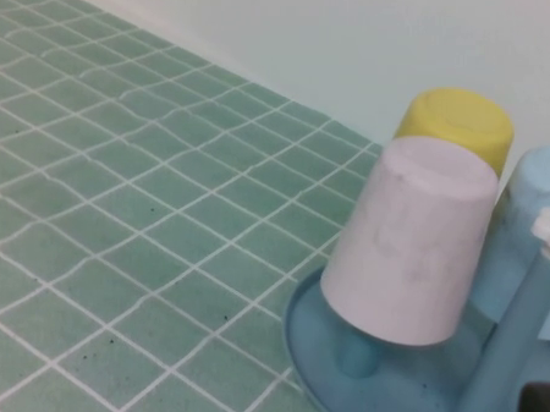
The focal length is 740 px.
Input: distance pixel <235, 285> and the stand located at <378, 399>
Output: The real-world distance between pixel <235, 285> and the stand located at <378, 399> is approximately 0.123 m.
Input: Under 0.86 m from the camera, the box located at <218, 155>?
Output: This photo doesn't show any box.
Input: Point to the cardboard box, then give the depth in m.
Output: I don't see any cardboard box in this image.
